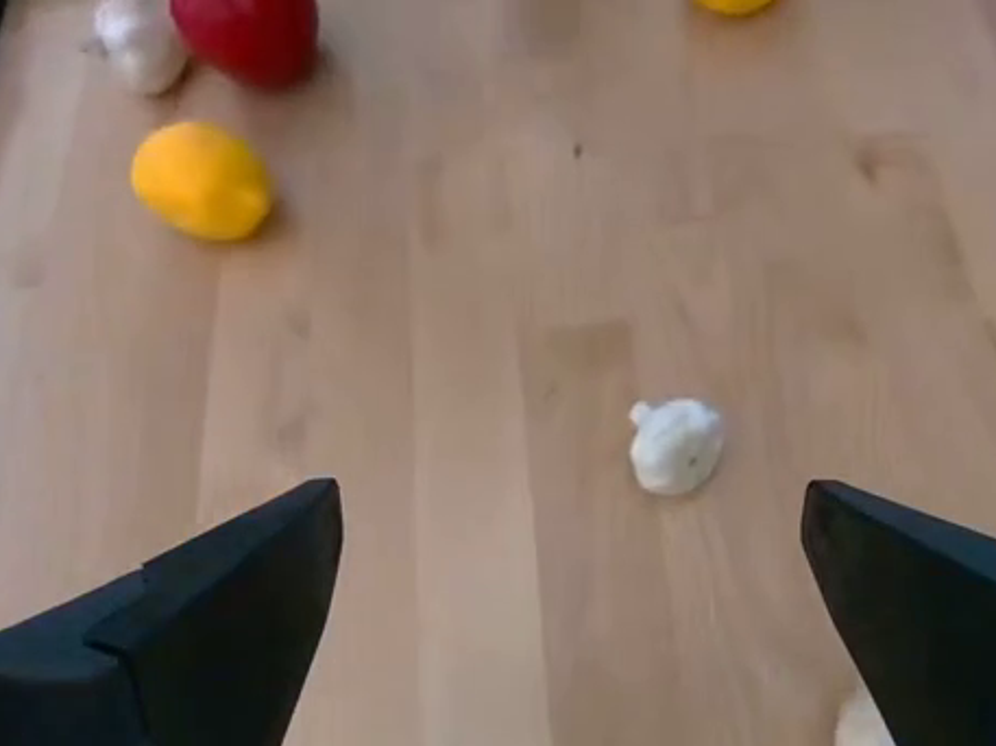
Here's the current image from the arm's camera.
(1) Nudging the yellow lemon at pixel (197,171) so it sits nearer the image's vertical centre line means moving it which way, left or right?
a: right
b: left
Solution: a
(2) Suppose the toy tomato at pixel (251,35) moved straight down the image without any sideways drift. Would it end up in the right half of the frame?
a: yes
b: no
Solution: b
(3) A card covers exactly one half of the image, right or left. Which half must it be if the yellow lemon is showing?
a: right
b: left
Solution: a
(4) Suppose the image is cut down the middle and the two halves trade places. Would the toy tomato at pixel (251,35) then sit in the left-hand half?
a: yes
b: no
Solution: b
